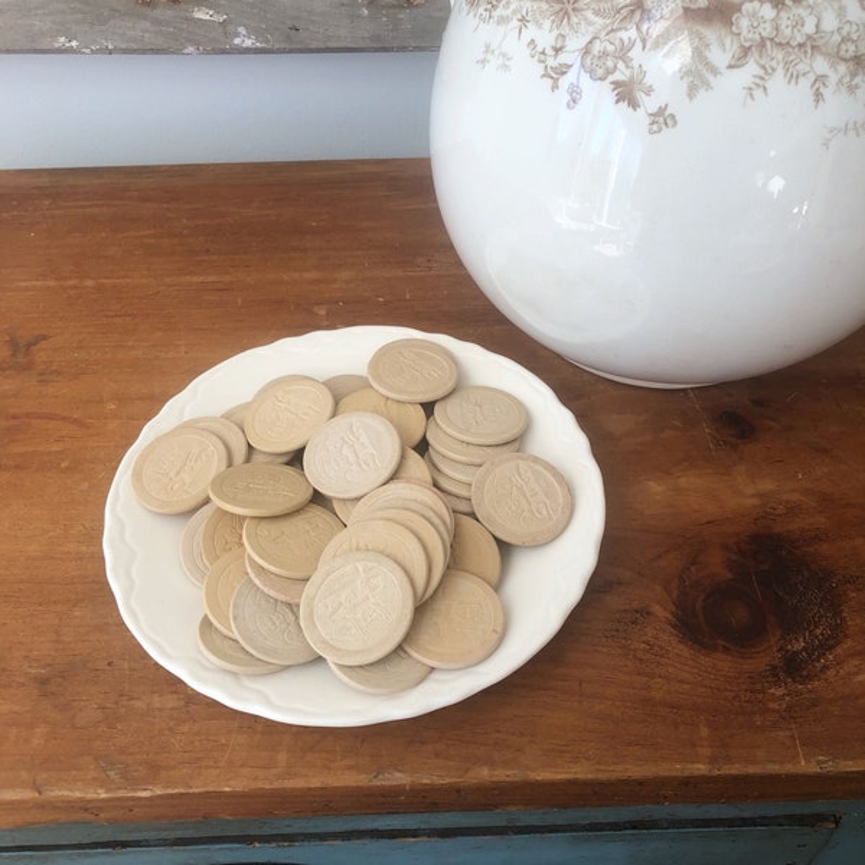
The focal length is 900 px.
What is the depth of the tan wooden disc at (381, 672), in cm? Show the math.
Edges: (344, 683), (429, 665)
Actual size: about 4.0 cm
Apparent size = sqrt((429 - 344)^2 + (683 - 665)^2) = 87 px
Distance = focal length * actual size / apparent size = 900 * 4.0 / 87 = 41.4 cm
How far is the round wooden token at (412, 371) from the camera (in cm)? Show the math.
Edges: (366, 370), (459, 370)
Actual size: about 5.6 cm
Apparent size = 459 - 366 = 93 px
Distance = focal length * actual size / apparent size = 900 * 5.6 / 93 = 54.2 cm
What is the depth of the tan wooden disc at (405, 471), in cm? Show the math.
Edges: (330, 505), (426, 463)
Actual size: about 5.8 cm
Apparent size = sqrt((426 - 330)^2 + (505 - 463)^2) = 105 px
Distance = focal length * actual size / apparent size = 900 * 5.8 / 105 = 49.7 cm
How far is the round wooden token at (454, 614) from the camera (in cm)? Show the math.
Edges: (481, 580), (435, 669)
Actual size: about 4.9 cm
Apparent size = sqrt((481 - 435)^2 + (669 - 580)^2) = 100 px
Distance = focal length * actual size / apparent size = 900 * 4.9 / 100 = 44.1 cm
